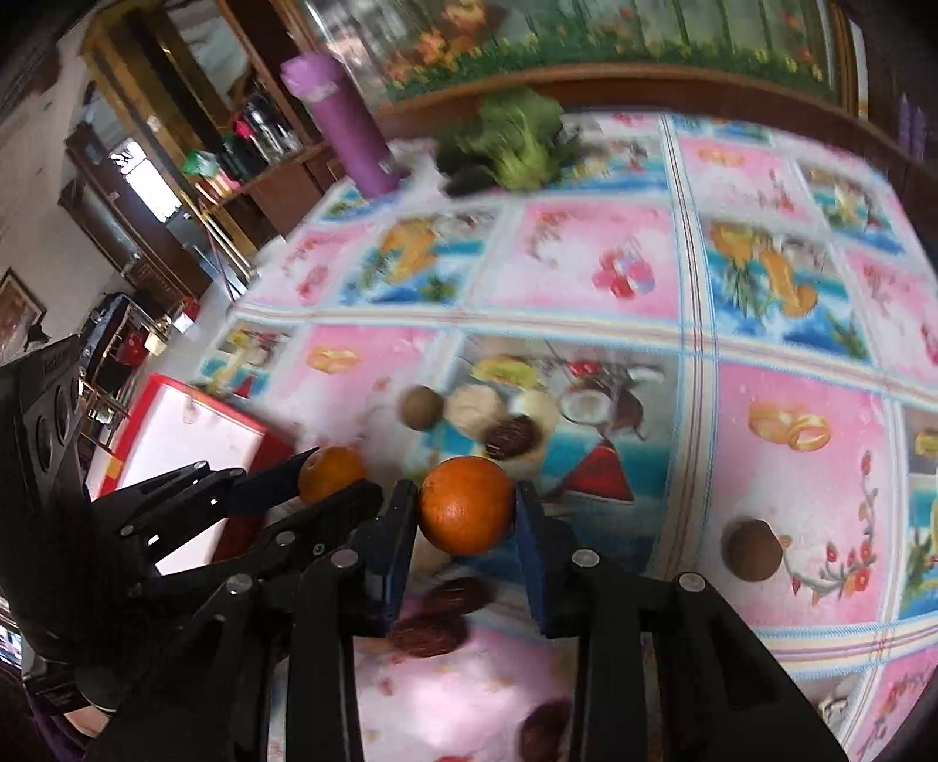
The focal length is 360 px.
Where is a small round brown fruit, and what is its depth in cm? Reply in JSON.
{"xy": [421, 405], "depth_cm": 18.1}
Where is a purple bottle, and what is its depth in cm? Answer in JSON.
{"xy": [343, 115], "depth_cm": 30.5}
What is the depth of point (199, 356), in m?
2.066
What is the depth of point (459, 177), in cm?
29.0
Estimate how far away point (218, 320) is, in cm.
223.1
